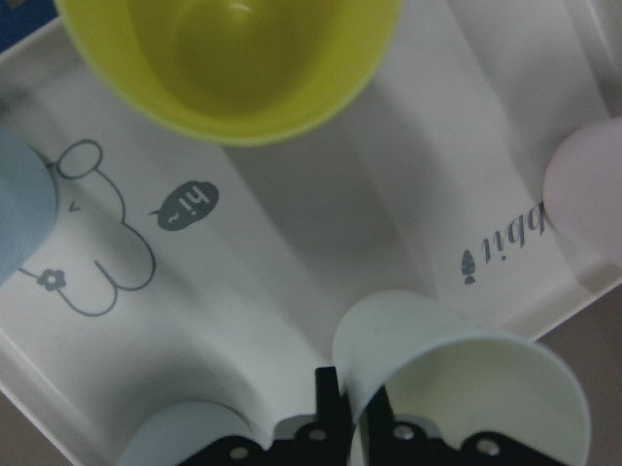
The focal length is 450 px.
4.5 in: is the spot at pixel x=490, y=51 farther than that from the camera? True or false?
true
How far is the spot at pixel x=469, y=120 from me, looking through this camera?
7.9 in
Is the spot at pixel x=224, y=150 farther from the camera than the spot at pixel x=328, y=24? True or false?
true
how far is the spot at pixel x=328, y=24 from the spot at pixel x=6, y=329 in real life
6.9 in
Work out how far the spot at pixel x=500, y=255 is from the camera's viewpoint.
8.5 in
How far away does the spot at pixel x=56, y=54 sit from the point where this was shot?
6.6 in
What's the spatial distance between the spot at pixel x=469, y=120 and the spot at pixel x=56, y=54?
6.6 in
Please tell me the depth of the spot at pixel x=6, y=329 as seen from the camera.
7.4 in
